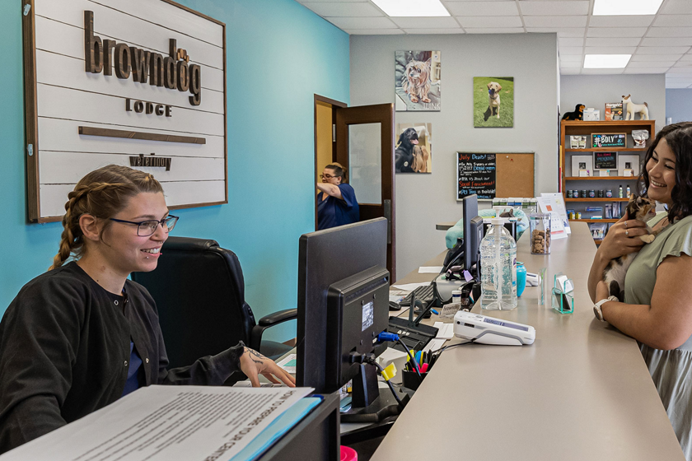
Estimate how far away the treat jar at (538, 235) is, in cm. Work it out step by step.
Opposite edges: (539, 212), (541, 254)
Physical size ≈ 25.6 cm
Size in pixels = sqrt((541 - 539)^2 + (254 - 212)^2) = 42 px
Focal length ≈ 650 px
Distance = focal length * physical size / size in pixels = 650 * 25.6 / 42 = 396.2 cm
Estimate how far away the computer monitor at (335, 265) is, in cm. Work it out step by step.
Opposite edges: (342, 225), (338, 387)
Physical size ≈ 34.5 cm
Size in pixels = sqrt((342 - 338)^2 + (387 - 225)^2) = 162 px
Distance = focal length * physical size / size in pixels = 650 * 34.5 / 162 = 138.4 cm
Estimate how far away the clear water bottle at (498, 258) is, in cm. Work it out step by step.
Opposite edges: (497, 216), (499, 310)
Physical size ≈ 35.4 cm
Size in pixels = sqrt((499 - 497)^2 + (310 - 216)^2) = 94 px
Distance = focal length * physical size / size in pixels = 650 * 35.4 / 94 = 244.8 cm
